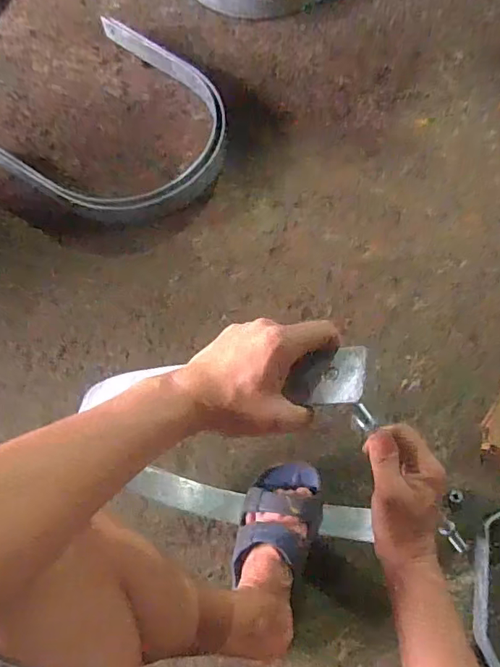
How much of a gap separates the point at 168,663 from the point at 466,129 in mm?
1130

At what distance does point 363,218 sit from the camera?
3.254 ft

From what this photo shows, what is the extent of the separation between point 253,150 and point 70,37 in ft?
1.710

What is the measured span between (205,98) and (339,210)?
360 mm

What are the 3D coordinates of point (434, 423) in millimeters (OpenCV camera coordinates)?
(305, 151, 804)

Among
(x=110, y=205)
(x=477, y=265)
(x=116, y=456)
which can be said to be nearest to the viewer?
(x=116, y=456)

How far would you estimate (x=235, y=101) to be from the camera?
3.639 ft

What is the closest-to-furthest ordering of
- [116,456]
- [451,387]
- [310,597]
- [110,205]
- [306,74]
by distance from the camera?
[116,456]
[310,597]
[451,387]
[110,205]
[306,74]

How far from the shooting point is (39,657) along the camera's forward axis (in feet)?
1.030

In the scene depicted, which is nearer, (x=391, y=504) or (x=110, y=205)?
(x=391, y=504)

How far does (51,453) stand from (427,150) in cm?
99.8

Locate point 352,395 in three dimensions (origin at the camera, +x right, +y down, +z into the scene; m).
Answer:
(0.076, 0.047, 0.367)

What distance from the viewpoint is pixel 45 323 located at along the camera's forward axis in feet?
3.034

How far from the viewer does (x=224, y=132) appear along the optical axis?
41.71 inches

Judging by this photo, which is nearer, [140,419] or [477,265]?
[140,419]

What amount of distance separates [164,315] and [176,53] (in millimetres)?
569

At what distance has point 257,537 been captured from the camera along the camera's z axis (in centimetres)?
66.4

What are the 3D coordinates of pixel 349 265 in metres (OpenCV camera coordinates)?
(0.185, -0.119, 0.940)

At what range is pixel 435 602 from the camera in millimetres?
381

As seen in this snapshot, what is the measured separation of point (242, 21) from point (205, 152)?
37.5 cm

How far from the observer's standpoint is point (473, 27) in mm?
1198

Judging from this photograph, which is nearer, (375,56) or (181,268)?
(181,268)

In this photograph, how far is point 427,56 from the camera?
1150mm
